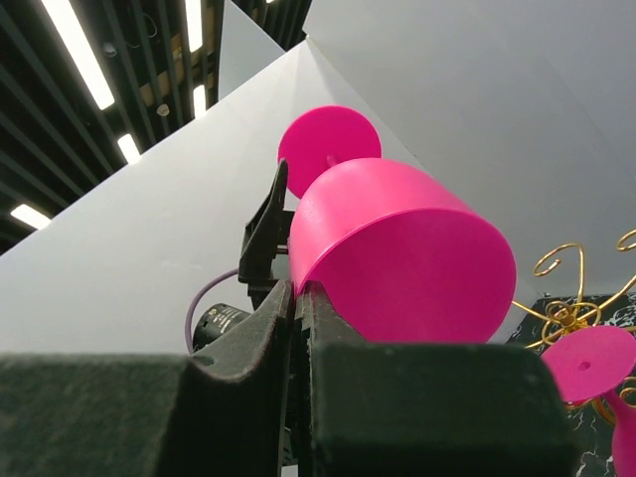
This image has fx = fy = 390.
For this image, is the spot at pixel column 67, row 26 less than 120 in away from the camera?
yep
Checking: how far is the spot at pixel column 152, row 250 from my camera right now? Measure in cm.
Around 85.9 cm.
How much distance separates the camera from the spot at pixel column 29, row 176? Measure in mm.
The camera is 2519 mm from the spot at pixel column 29, row 176.
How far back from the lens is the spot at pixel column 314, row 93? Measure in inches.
Close to 39.7 in.
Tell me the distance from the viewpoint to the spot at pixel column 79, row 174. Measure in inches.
116.6 in or so.
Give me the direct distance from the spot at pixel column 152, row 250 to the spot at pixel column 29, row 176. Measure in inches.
I'd say 90.4 in.
